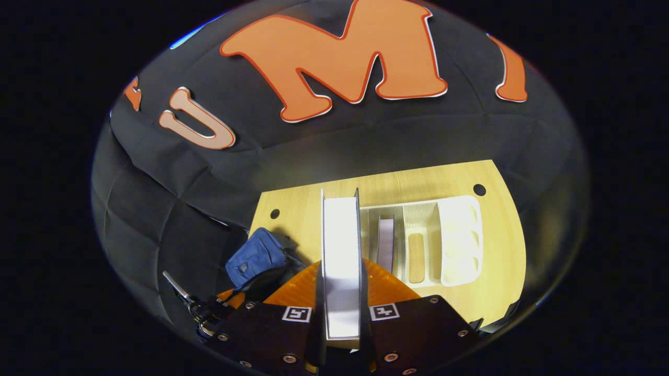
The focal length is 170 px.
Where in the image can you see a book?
(341, 250)

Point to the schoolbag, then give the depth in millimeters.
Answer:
(256, 256), 498 millimeters

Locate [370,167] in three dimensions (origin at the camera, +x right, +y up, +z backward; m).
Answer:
(0.121, 0.101, -0.575)

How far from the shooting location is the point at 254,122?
33.5 cm

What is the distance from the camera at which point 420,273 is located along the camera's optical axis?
0.396m

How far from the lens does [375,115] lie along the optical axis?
0.322m

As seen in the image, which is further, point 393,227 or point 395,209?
point 395,209

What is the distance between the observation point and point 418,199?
21.03 inches

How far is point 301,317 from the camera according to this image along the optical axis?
57 millimetres

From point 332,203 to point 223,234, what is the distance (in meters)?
0.998

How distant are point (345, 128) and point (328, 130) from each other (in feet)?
0.136

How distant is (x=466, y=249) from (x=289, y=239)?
592 millimetres

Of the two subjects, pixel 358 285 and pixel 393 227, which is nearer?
pixel 358 285

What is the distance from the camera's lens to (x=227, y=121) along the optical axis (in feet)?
1.033

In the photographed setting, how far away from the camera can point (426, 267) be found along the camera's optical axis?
398 mm

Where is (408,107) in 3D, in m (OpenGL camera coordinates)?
(0.154, 0.203, -0.287)

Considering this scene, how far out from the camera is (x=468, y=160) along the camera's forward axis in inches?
19.29

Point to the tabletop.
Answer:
(502, 245)

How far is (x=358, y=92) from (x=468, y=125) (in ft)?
0.997

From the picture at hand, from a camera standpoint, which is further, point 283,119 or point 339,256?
point 283,119

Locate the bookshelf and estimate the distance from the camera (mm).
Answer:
[460,235], 285 mm
